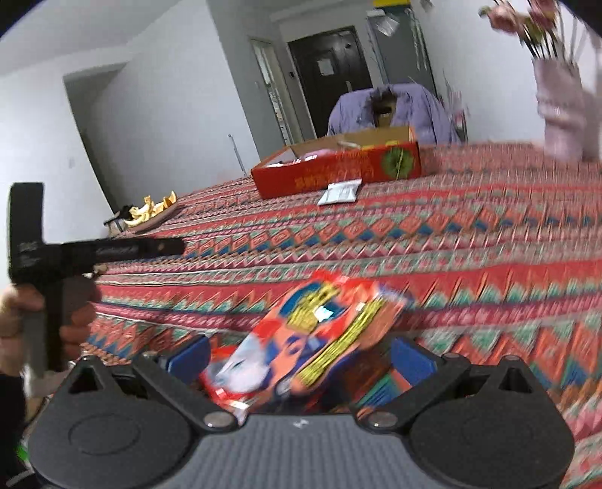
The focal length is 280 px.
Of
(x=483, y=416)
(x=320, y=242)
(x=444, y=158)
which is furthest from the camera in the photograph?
(x=444, y=158)

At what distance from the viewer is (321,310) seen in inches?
8.10

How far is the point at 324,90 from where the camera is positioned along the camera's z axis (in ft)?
13.219

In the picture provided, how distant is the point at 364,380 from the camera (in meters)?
0.178

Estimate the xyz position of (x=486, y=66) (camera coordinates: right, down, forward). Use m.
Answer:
(0.892, -0.997, 0.852)

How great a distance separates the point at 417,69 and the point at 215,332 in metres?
3.147

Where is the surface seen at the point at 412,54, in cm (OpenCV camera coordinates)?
(113.3, -223.8, 207.0)

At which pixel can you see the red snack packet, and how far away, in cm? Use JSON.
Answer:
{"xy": [312, 339], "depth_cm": 18.4}

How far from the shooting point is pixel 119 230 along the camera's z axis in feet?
6.918

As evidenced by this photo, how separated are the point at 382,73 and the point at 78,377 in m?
3.234

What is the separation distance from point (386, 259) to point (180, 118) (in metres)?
3.366

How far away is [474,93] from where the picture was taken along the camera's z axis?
117.6 centimetres

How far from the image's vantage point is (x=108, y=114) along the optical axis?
9.201 ft

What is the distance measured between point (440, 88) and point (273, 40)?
2.803 meters

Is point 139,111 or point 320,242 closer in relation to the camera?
point 320,242

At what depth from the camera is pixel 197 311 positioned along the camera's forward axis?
302 millimetres

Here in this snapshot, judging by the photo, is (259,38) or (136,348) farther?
(259,38)

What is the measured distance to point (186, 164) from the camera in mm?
3088
